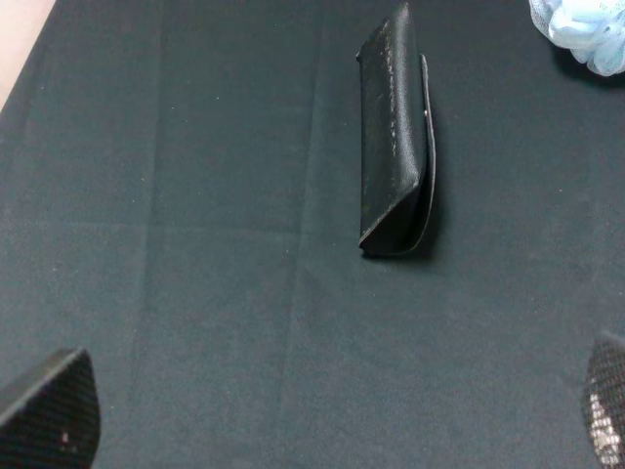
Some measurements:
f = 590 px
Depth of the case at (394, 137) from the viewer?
37.3 centimeters.
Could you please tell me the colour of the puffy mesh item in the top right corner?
It is light blue.
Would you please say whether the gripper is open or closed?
The gripper appears to be open, with its two fingers far apart.
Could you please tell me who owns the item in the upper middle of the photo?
The photo can't show that.
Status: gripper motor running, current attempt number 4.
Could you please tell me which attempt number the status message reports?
The status message reports attempt number 4.
